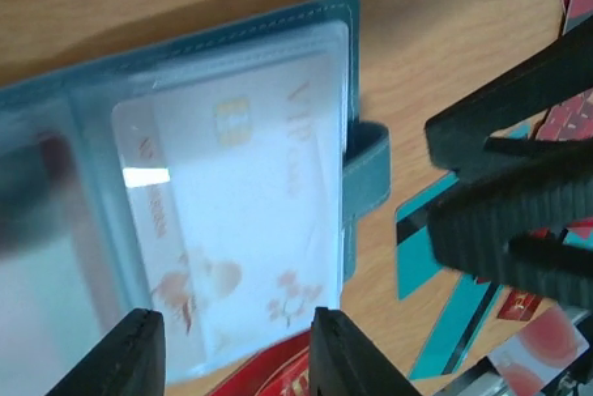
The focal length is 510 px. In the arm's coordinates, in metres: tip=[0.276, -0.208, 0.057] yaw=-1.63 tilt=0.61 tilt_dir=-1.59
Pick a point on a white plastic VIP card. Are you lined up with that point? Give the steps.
White plastic VIP card: at (233, 158)
Going straight down, the gripper lands at: (152, 245)
Offset right in the picture ~ 0.022 m
Offset up in the picture ~ 0.018 m
Picture right, in the arm's axes = (cos(yaw), sin(yaw)) = (cos(-1.63), sin(-1.63)) = (-0.059, -0.998)
Picture up, in the arm's axes = (-sin(yaw), cos(yaw)) = (0.998, -0.059)
Move = offset right * picture right + offset up * picture up = 0.022 * (-0.059, -0.998) + 0.018 * (0.998, -0.059) = (0.017, -0.023) m
Target = tip + move = (0.276, -0.208) + (0.017, -0.023) = (0.293, -0.231) m
Distance to move = sqrt(0.017**2 + (-0.023)**2) = 0.029 m
Lined up (within 0.02 m)? 0.029 >= 0.02, so no
